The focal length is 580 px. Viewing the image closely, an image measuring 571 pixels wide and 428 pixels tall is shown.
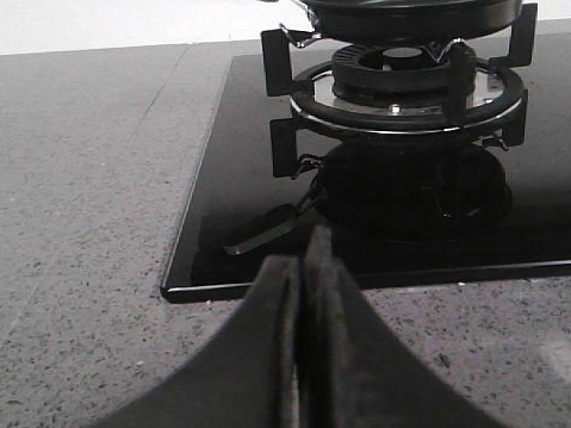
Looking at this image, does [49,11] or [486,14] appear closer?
[486,14]

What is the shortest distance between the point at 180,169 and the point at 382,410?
0.325 m

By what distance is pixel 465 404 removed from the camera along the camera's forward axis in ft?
0.214

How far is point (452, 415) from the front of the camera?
0.062 metres

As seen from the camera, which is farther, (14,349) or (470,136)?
(470,136)

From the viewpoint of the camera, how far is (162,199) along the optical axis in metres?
0.338

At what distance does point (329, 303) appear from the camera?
9.1cm

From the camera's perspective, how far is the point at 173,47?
2.254 feet

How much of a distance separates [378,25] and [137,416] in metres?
0.328

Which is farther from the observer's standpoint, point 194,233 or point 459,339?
point 194,233

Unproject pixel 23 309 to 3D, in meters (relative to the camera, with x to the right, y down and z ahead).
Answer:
(-0.111, 0.040, 0.258)

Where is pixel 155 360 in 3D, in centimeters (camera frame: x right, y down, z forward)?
(-4.8, 5.3, 22.3)

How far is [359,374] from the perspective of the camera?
0.069m

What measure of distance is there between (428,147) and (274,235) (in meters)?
0.131

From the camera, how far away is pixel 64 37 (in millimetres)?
691

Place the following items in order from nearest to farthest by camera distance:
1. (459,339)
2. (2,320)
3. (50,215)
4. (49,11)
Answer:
(459,339) < (2,320) < (50,215) < (49,11)

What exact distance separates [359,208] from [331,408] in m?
0.237

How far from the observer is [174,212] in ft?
1.064

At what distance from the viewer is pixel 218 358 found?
0.075 metres

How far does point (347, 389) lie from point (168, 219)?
0.850ft

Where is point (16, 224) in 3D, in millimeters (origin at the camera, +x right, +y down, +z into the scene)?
(-145, 5, 326)

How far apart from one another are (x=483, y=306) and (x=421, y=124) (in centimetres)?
17.2

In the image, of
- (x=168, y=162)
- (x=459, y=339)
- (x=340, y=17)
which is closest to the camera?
(x=459, y=339)
